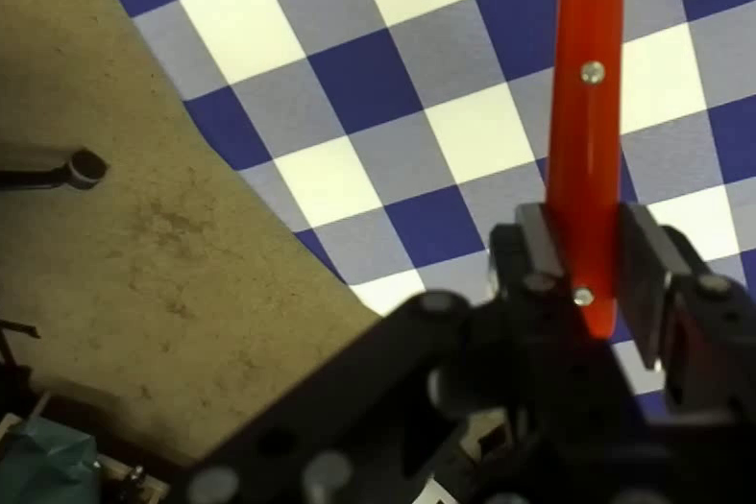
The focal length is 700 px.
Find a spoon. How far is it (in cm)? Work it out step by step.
Location: (588, 108)
Edges: (552, 81), (620, 83)
Span in pixels = √((620 − 552)² + (83 − 81)²) = 68 px
Actual span ≈ 1.5 cm
Distance from the camera = focal length × actual span / span in pixels = 700 × 1.5 / 68 = 15.4 cm
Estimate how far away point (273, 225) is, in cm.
127.9
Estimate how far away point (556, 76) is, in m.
0.159
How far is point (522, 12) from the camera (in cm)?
30.5
